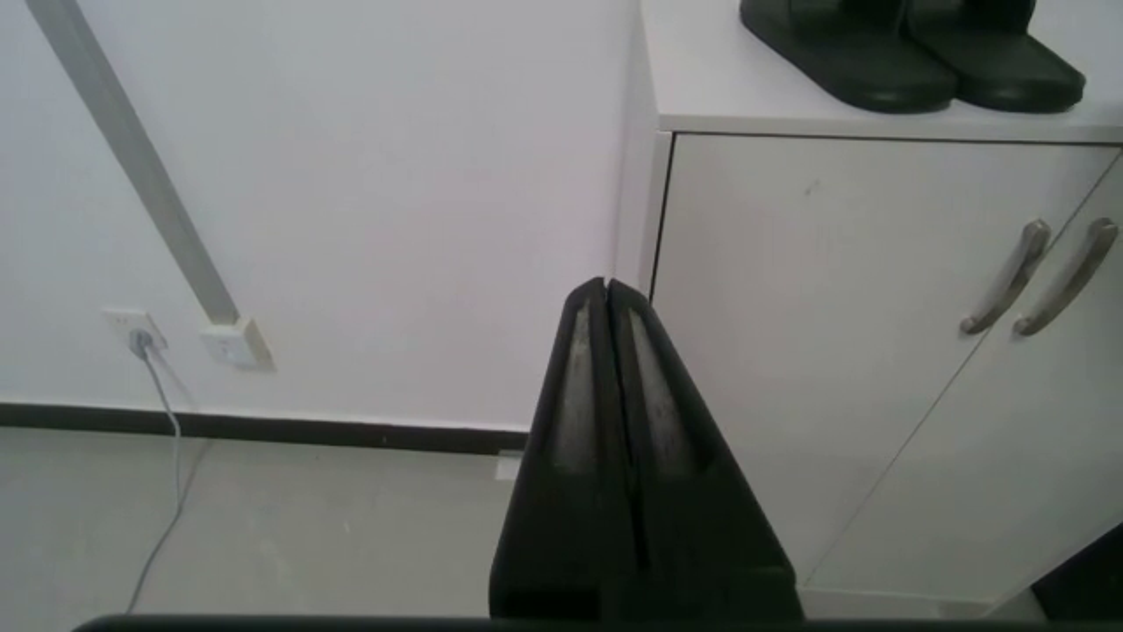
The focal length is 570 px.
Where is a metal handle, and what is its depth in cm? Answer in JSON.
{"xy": [1036, 234], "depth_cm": 37.0}
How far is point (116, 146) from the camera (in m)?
0.691
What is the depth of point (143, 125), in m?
0.692
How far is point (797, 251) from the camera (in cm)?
39.6
